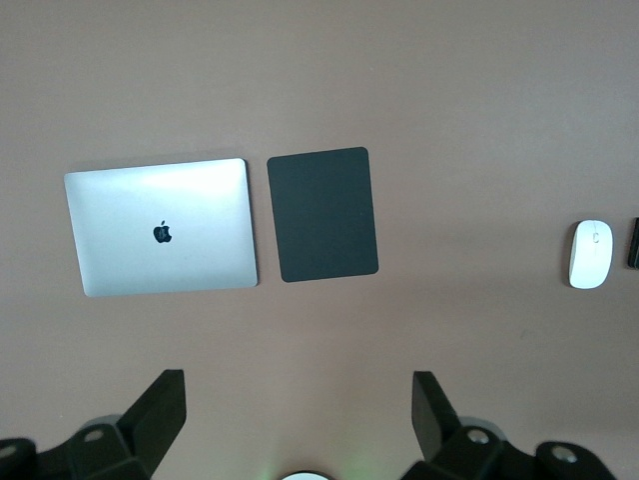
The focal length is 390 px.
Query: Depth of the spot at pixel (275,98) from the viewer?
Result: Close to 61.4 centimeters.
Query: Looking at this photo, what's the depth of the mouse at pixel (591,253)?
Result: I'd estimate 61.3 centimeters.
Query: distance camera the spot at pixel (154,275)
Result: It's roughly 65.8 centimeters from the lens.
